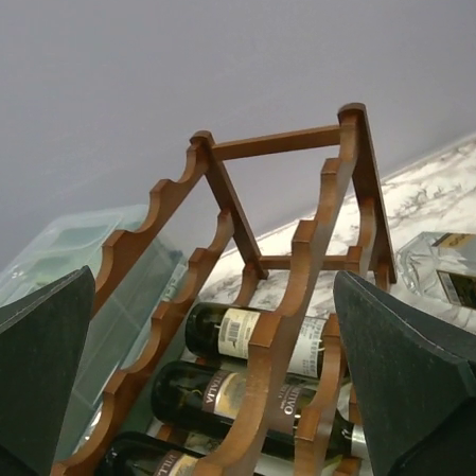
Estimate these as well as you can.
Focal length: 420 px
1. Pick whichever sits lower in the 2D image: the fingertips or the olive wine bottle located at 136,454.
the olive wine bottle located at 136,454
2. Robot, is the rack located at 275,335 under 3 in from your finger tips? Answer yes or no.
no
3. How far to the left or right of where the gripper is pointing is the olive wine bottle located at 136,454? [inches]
3.5 in left
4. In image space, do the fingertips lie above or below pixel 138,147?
below
